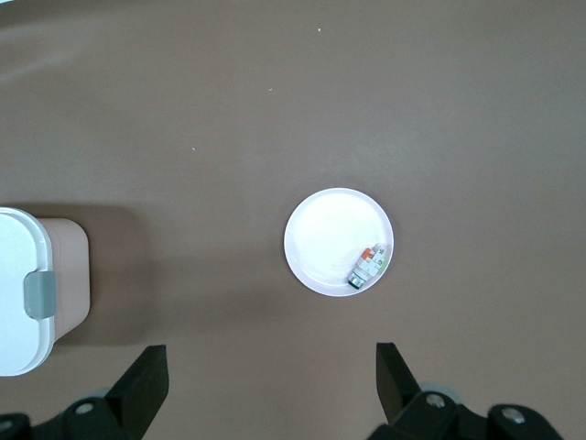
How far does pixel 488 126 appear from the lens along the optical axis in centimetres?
59.4

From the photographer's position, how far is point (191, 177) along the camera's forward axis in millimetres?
620

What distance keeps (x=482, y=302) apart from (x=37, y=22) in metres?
0.916

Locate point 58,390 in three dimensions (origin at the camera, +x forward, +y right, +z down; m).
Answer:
(0.654, -0.442, 0.314)

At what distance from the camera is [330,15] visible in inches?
23.34

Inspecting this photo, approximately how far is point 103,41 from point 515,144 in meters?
0.732

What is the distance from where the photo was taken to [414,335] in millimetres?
621

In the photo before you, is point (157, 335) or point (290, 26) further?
point (157, 335)

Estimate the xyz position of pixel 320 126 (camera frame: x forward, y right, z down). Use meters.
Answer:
(0.606, 0.044, -0.161)

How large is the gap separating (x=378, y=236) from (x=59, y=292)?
50.8 cm

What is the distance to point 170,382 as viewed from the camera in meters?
0.645

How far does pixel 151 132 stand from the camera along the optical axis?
0.618m

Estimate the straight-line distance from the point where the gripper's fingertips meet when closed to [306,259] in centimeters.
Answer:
45.6

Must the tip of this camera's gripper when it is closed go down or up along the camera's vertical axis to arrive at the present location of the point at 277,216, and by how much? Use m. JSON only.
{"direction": "up", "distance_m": 0.068}

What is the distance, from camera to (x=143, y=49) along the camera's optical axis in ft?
1.999

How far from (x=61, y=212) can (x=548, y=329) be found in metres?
0.887

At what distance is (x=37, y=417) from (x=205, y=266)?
0.433 meters

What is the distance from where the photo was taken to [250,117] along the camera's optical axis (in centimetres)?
61.0

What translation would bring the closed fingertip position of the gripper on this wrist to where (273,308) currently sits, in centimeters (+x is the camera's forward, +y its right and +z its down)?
(46.5, -2.8, 9.5)

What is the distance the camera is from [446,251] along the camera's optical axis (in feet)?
2.002

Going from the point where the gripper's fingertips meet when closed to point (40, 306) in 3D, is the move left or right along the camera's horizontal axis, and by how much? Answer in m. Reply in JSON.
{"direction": "left", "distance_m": 0.339}

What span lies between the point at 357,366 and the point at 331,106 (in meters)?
0.456

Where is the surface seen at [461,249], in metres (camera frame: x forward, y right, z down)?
(0.609, 0.288, 0.049)

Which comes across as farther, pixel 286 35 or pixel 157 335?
pixel 157 335
